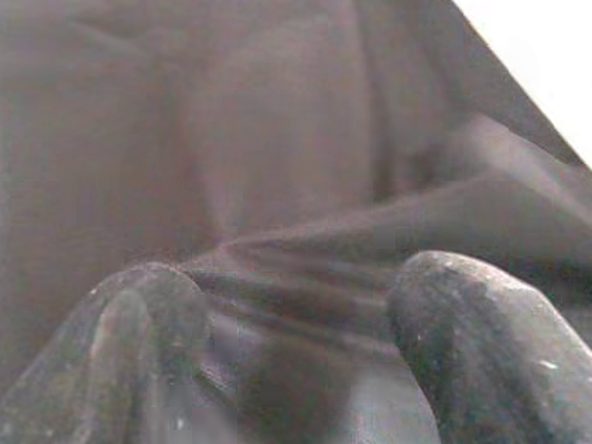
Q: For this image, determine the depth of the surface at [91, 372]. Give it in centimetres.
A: Maybe 6.2 centimetres.
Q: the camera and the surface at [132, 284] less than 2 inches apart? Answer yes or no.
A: No.
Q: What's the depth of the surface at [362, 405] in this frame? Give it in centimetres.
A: The surface at [362, 405] sits about 10.9 centimetres away.
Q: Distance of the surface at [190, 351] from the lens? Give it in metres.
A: Depth: 0.092 metres.
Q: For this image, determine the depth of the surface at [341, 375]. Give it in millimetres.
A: About 112 millimetres from the camera.
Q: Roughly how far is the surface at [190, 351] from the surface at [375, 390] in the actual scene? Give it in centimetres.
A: Just about 3.9 centimetres.
